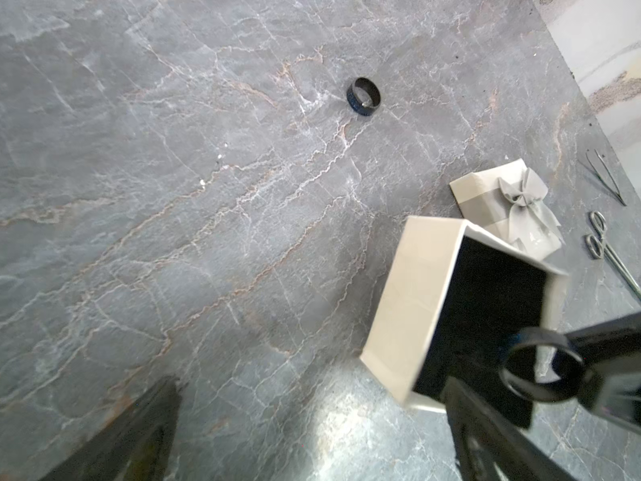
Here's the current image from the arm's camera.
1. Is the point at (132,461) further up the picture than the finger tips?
no
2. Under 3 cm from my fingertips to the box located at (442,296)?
no
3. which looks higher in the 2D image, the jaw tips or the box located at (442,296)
the box located at (442,296)
